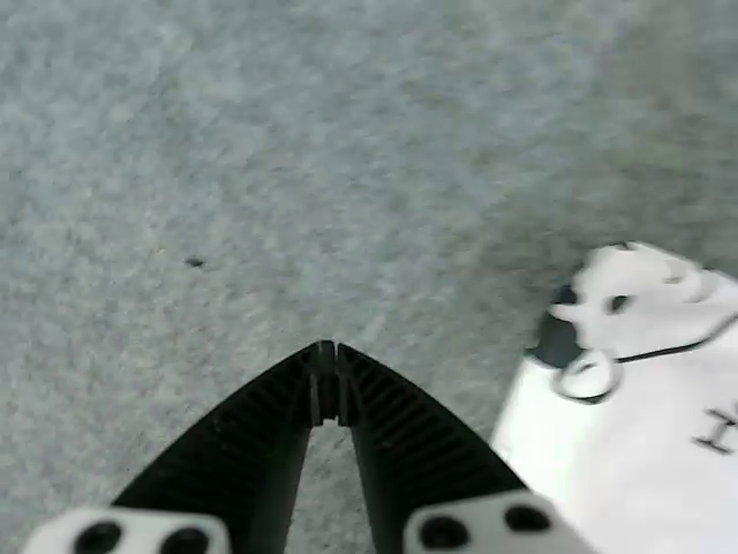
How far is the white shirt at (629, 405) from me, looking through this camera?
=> 22.2 centimeters
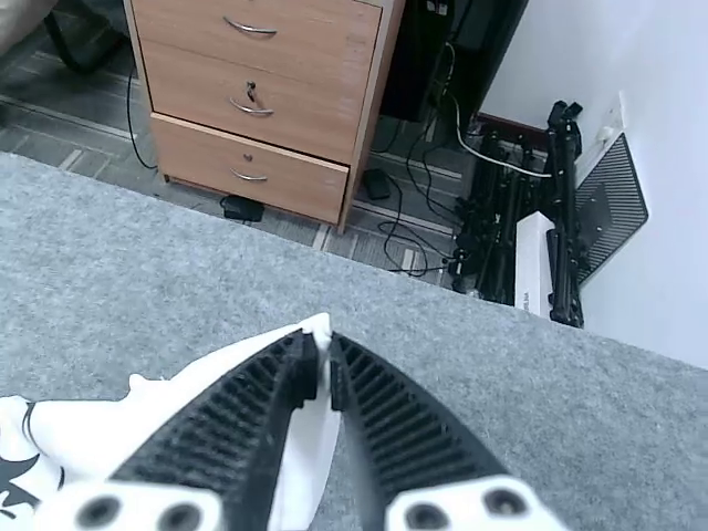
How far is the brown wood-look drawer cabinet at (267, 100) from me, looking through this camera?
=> 92.4 centimeters
